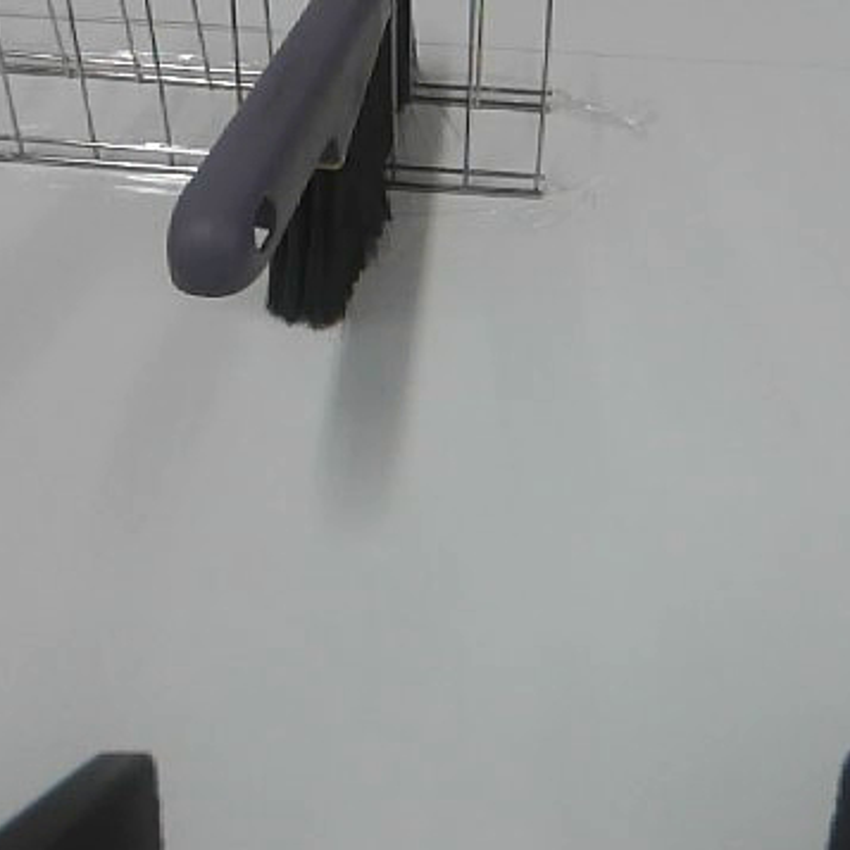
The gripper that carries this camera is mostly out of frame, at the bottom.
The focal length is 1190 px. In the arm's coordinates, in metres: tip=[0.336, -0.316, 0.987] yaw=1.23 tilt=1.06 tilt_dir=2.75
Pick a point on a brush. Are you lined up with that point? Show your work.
Brush: pixel (294, 155)
Where the gripper would land, going straight down: below the image
Error right in the image ~ -0.050 m
Error up in the image ~ 0.291 m
Image right, in the arm's axes = (cos(yaw), sin(yaw)) = (cos(1.23), sin(1.23)) = (0.334, 0.942)
Image up, in the arm's axes = (-sin(yaw), cos(yaw)) = (-0.942, 0.334)
Move = error right * image right + error up * image up = -0.050 * (0.334, 0.942) + 0.291 * (-0.942, 0.334) = (-0.291, 0.050) m
Goal = tip + move = (0.336, -0.316) + (-0.291, 0.050) = (0.045, -0.266) m
Distance to move = sqrt((-0.291)**2 + 0.050**2) = 0.295 m
Lined up (within 0.02 m)? 0.295 >= 0.02, so no
